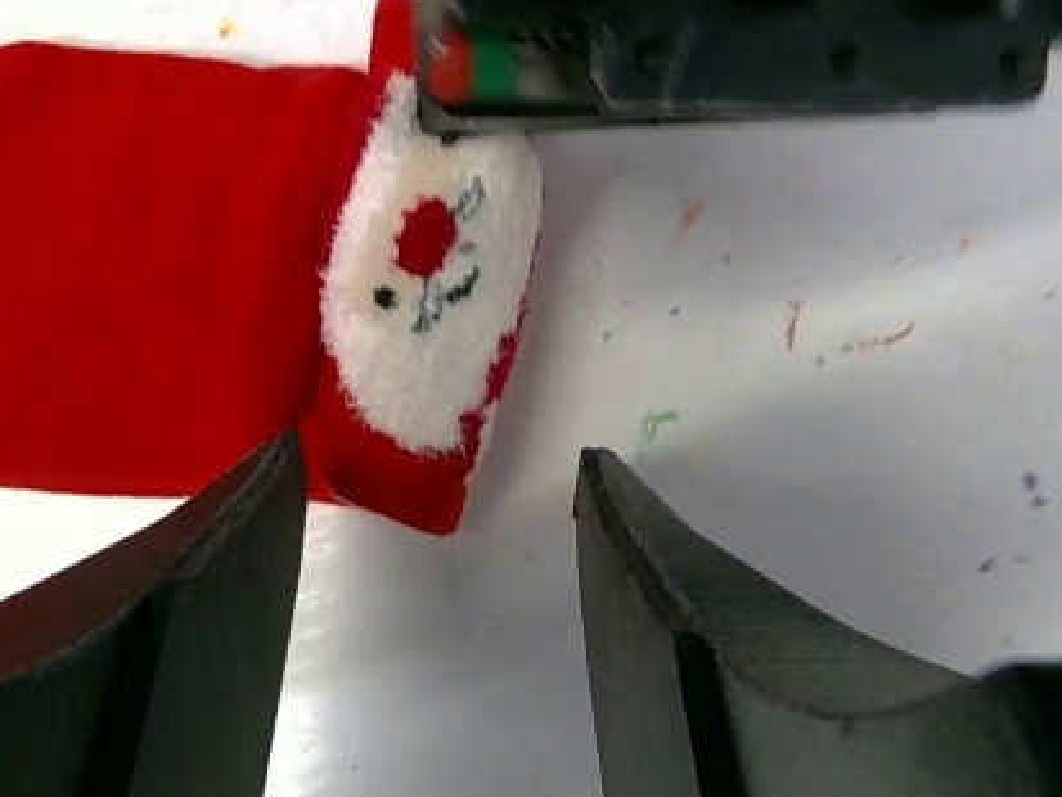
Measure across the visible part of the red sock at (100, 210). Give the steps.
Real size: about 8.0 cm
Endpoints: (100, 52), (100, 492)
Size in pixels = 492 - 52 = 440 px
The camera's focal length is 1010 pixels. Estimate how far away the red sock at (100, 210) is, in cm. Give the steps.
Depth = focal length * real size / size in pixels = 1010 * 8.0 / 440 = 18.4 cm
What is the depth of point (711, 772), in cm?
6.4
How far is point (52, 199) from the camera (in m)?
0.18
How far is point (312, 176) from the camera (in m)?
0.18
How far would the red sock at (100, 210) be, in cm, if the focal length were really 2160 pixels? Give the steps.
Depth = focal length * real size / size in pixels = 2160 * 8.0 / 440 = 39.3 cm
